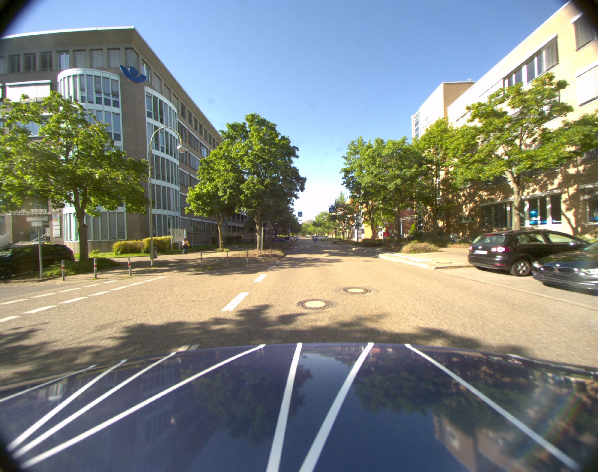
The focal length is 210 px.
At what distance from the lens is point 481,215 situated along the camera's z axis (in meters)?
21.5

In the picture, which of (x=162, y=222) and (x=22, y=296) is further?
(x=162, y=222)

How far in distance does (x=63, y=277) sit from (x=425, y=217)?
35.9 metres

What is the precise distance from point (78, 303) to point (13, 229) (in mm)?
30586

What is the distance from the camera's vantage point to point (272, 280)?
824 centimetres

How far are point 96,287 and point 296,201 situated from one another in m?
17.2

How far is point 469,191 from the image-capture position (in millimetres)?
22924

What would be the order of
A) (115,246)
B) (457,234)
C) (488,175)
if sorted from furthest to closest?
(457,234), (115,246), (488,175)

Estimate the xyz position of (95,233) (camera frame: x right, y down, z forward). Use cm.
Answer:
(-2129, -54, 2188)

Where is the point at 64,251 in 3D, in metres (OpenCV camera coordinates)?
(-14.28, 0.81, 12.73)

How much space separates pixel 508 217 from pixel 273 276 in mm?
22300

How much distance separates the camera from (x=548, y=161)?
32.1 feet

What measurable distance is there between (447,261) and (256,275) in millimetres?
10264

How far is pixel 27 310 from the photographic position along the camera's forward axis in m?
5.51

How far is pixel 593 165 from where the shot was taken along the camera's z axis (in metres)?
13.1

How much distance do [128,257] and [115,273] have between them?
8.50m

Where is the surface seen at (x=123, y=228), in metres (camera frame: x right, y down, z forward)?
(-19.14, -1.04, 22.76)

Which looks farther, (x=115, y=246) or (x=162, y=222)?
(x=162, y=222)

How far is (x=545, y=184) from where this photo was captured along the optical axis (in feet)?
51.8

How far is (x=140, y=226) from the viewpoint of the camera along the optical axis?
75.0 ft

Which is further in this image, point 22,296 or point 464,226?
point 464,226

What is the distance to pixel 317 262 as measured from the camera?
13.7m

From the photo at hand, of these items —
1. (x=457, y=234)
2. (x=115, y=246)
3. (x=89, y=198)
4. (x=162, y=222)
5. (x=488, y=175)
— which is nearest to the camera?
(x=488, y=175)
